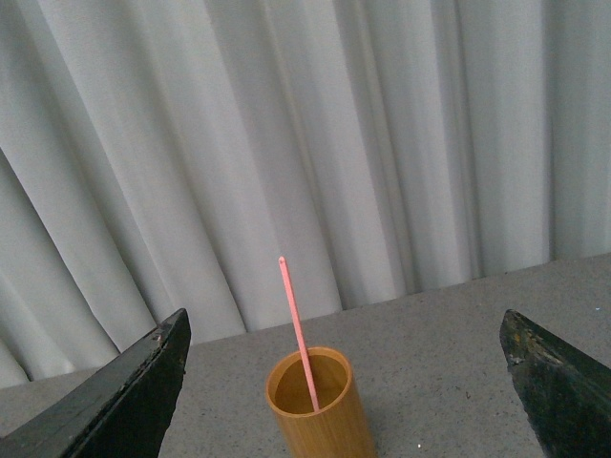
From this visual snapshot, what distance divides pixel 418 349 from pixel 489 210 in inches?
10.45

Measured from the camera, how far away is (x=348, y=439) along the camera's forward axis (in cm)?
32.8

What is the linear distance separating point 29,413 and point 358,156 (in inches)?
25.83

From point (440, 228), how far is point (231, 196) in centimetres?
33.2

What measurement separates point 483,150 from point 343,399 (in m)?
0.45

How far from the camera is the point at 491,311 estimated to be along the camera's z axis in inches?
21.40

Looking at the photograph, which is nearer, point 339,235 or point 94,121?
point 94,121

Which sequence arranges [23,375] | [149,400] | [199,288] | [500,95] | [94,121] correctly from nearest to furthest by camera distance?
[149,400], [94,121], [500,95], [199,288], [23,375]

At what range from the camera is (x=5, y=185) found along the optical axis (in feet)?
1.75

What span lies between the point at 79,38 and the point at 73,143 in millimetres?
151

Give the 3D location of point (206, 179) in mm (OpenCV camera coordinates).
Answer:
(-149, -81, 568)

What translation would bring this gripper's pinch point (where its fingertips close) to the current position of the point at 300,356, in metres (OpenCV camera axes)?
(-0.014, 0.096, 0.267)

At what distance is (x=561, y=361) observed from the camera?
78 mm

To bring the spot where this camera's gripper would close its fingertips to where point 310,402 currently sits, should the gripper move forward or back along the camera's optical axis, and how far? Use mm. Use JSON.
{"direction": "forward", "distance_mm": 276}

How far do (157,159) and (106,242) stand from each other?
16.2 centimetres

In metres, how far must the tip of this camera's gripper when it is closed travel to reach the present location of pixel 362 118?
0.46

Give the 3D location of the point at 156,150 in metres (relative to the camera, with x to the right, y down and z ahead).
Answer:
(-0.205, -0.114, 0.517)

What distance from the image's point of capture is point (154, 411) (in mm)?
80

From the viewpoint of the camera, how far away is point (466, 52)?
1.724 ft

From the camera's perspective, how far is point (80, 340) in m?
0.65

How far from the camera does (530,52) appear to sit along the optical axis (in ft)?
1.62

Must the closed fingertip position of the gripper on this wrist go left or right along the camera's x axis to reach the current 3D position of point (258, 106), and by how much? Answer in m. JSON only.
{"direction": "left", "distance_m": 0.072}

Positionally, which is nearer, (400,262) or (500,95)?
(500,95)

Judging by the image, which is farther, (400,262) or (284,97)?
(400,262)

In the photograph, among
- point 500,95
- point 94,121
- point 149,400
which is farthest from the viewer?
point 500,95

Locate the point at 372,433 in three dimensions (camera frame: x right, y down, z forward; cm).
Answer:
(7.4, 22.2, 41.9)

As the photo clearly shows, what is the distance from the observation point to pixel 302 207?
574 mm
